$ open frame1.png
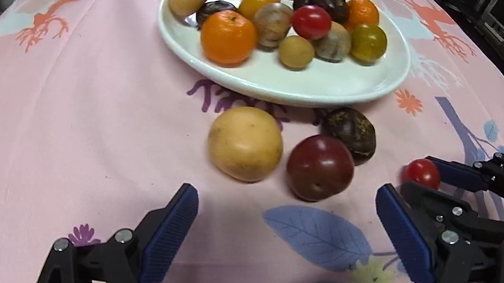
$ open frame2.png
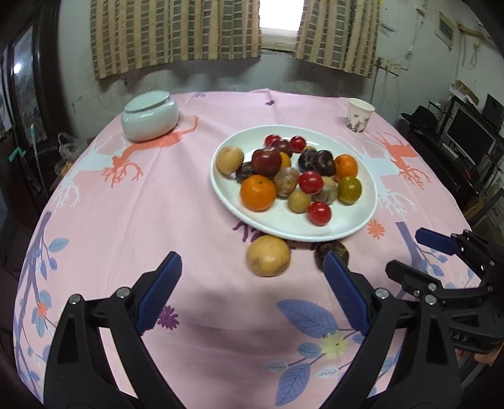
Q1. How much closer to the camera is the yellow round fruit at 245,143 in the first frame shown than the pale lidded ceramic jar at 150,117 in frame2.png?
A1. 19.8 cm

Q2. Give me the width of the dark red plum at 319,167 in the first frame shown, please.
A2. 4.0 cm

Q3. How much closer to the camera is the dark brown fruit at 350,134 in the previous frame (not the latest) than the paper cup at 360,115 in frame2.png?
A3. 22.3 cm

